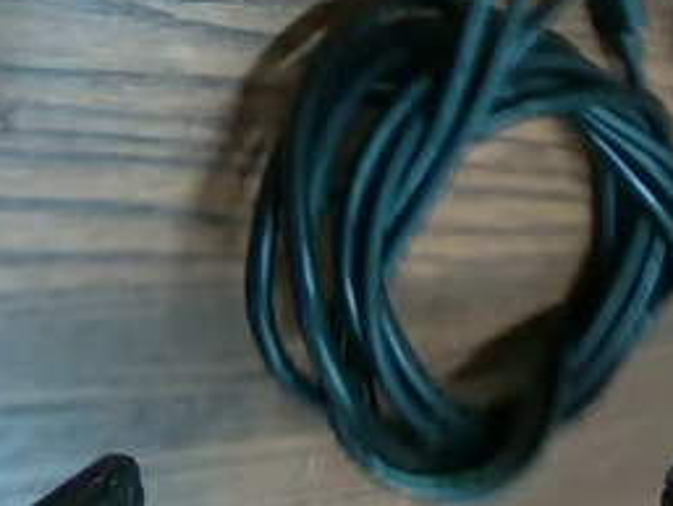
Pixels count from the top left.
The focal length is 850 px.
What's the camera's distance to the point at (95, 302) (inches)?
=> It's about 6.4 inches away.
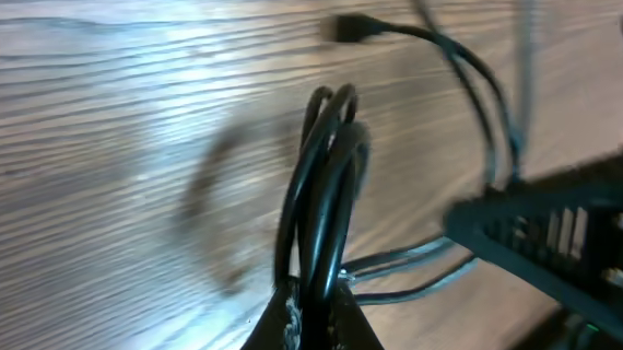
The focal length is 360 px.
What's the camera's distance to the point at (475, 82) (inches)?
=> It's about 11.4 inches away.
